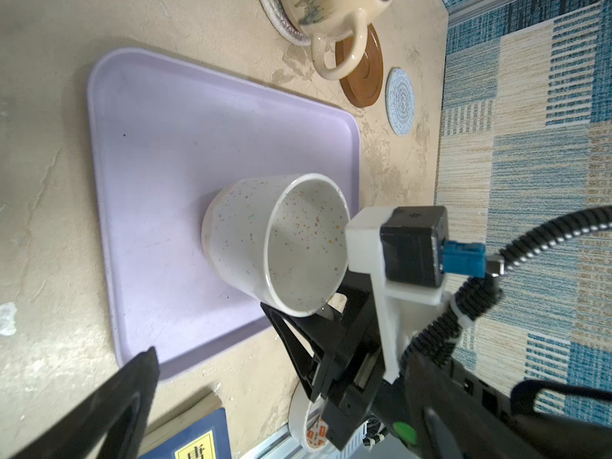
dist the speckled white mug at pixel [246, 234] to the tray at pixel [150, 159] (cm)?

They're about 9.1cm apart.

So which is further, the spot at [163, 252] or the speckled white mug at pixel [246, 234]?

The spot at [163, 252] sits farther back.

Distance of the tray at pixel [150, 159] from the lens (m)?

0.175m.

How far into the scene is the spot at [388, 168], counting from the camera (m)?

The depth is 0.468m.

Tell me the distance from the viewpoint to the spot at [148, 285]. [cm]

18.1cm from the camera.

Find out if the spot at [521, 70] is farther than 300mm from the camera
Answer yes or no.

Yes.

